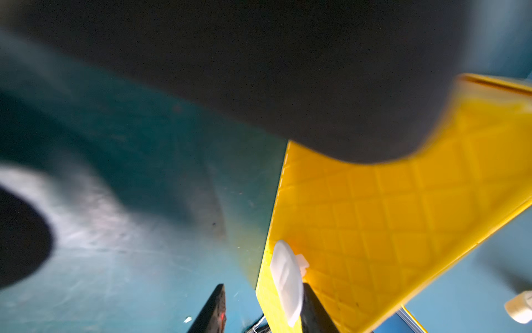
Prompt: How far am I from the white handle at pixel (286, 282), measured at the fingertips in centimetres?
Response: 1.2 cm

